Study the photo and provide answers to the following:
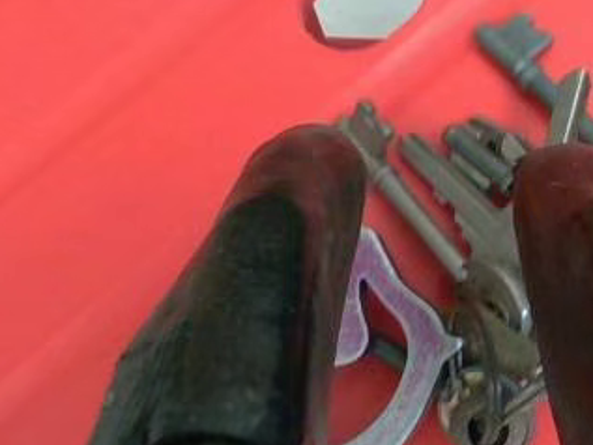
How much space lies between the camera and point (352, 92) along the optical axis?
0.17 meters

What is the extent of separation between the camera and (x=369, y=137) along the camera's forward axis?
16.0 cm

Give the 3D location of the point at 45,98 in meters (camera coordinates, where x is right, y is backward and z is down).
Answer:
(-0.059, -0.190, -0.030)

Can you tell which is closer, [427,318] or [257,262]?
[257,262]

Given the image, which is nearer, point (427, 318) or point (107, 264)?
point (427, 318)

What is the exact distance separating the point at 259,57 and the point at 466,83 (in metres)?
0.05

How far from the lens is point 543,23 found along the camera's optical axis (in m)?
0.16

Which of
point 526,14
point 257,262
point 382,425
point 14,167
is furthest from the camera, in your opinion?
point 14,167

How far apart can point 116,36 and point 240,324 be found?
0.472 feet

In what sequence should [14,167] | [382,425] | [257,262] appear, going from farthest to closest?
1. [14,167]
2. [382,425]
3. [257,262]

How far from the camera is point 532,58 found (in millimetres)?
156

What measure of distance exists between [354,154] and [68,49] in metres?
0.11

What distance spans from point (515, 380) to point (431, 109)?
6.1 centimetres

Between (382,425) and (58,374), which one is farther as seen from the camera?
(58,374)

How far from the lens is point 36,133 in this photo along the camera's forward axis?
0.19 meters

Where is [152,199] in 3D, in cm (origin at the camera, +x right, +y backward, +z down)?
(-3.1, -17.4, -0.5)

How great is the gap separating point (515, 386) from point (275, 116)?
0.259 ft

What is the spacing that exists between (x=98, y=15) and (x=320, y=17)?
0.06 meters

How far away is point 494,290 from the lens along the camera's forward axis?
13.7 centimetres

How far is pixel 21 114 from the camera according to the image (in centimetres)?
19.1

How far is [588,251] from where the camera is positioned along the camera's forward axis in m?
0.07

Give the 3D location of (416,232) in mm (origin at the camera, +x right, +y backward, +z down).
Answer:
(24, -151, 2)

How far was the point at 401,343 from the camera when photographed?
0.483ft
